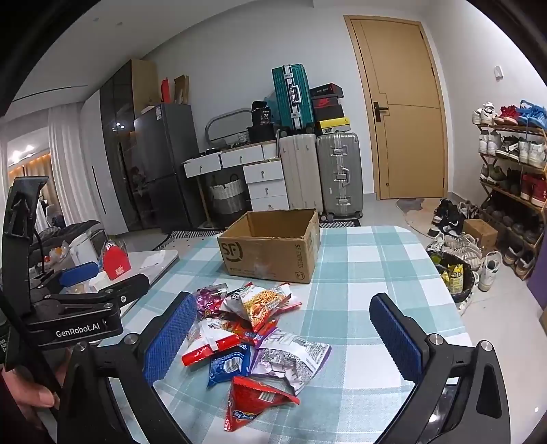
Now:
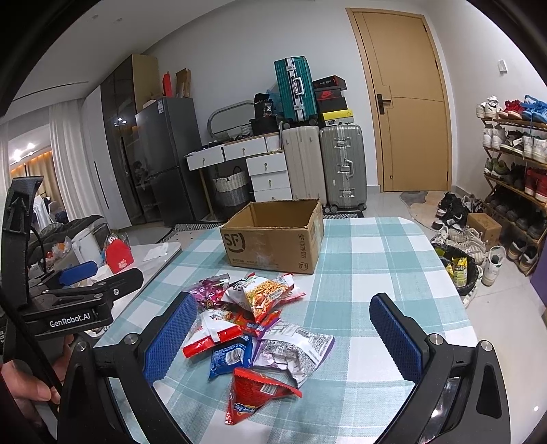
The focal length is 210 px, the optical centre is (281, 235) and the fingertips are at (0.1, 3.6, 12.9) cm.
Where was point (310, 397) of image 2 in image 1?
[307, 404]
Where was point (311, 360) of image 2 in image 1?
[308, 368]
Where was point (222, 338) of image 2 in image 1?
[220, 347]
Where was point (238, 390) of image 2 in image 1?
[236, 397]
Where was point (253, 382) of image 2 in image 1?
[252, 390]
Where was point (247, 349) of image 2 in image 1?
[245, 357]
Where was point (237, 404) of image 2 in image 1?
[235, 411]
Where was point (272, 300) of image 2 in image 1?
[269, 309]
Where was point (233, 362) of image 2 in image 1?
[232, 370]
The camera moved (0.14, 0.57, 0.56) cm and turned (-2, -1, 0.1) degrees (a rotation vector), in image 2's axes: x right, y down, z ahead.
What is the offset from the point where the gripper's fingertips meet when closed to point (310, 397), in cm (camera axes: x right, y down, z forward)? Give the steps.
Same point in image 1: (307, 404)
Lens distortion: too large to triangulate
Depth: about 21.4 cm
Right of the camera: about 3.8 cm
Down from the camera: about 21.5 cm
Offset = (right, down, depth) - fingertips = (3.8, 21.5, 21.4) - (0.1, 3.6, 12.9) = (3.7, 17.9, 8.5) cm
Between the fingers? no
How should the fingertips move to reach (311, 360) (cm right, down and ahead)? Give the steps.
Same point in image 1: (308, 368)
Lens distortion: too large to triangulate
Depth: about 24.5 cm
Right of the camera: about 3.9 cm
Down from the camera: about 16.8 cm
Offset = (right, down, depth) - fingertips = (3.9, 16.8, 24.5) - (0.1, 3.6, 12.9) = (3.8, 13.2, 11.6) cm
Between the fingers? no
